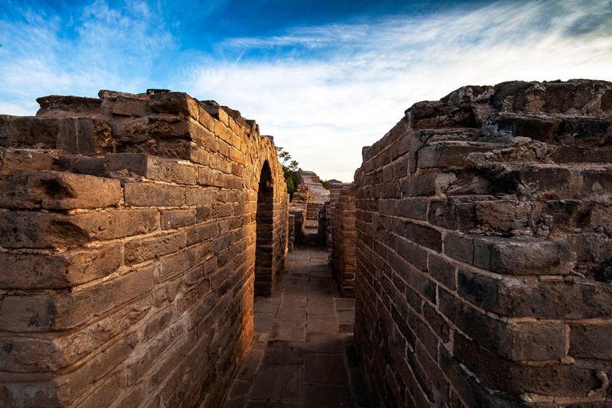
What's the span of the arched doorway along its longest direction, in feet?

about 6 feet

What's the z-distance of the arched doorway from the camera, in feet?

about 14 feet

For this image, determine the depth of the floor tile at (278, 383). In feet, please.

about 9 feet

